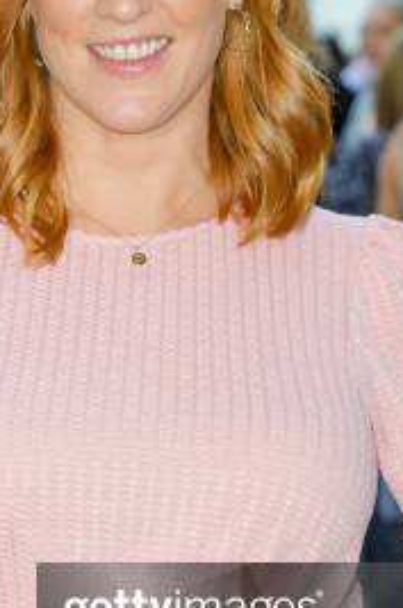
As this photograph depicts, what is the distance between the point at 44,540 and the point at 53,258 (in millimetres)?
322

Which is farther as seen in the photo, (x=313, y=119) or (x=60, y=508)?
(x=313, y=119)

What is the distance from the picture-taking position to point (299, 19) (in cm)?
281

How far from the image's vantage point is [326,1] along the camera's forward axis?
1802 centimetres

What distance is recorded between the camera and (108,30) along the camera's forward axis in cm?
255

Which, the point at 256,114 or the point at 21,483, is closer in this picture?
the point at 21,483

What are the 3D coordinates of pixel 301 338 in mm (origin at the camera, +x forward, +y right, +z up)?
(2521, 98, -34)

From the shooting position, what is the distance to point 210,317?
252cm

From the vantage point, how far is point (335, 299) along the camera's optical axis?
2.57 m

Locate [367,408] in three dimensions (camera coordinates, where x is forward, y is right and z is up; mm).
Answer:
(2541, 164, -104)

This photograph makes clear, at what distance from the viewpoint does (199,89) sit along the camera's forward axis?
267 cm

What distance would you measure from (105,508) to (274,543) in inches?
6.4

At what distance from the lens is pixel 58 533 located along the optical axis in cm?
232

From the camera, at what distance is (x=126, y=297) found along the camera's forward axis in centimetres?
251

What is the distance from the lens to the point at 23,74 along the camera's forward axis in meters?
2.63

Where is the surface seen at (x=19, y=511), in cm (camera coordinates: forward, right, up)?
(232, -16, -19)

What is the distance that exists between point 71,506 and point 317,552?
0.24m

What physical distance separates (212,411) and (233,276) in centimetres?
21

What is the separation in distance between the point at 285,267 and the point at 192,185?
0.46ft

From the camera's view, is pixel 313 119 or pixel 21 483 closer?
pixel 21 483

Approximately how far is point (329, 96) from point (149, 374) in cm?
49
